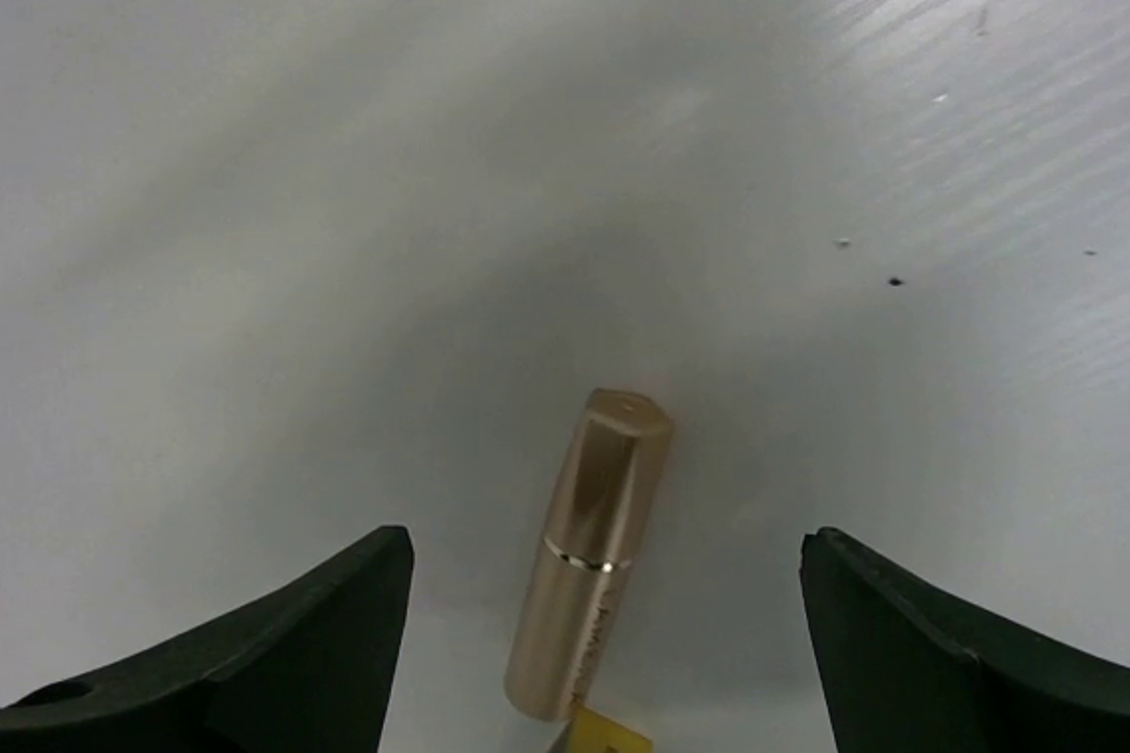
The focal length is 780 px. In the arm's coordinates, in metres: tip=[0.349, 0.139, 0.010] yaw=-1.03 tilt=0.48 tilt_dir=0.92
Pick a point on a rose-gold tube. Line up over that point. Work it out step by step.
Rose-gold tube: pixel (598, 509)
Where the gripper would land: (615, 515)
Error right in the picture ≈ -0.003 m
Error up in the picture ≈ 0.001 m
Picture right, in the arm's axes = (cos(yaw), sin(yaw)) = (cos(-1.03), sin(-1.03)) = (0.515, -0.857)
Picture up, in the arm's axes = (-sin(yaw), cos(yaw)) = (0.857, 0.515)
Move = error right * picture right + error up * picture up = -0.003 * (0.515, -0.857) + 0.001 * (0.857, 0.515) = (-0.001, 0.003) m
Goal = tip + move = (0.349, 0.139) + (-0.001, 0.003) = (0.348, 0.142) m
Distance to move = sqrt((-0.001)^2 + 0.003^2) = 0.003 m
Already lined up (within 0.02 m)? 0.003 < 0.02, so yes
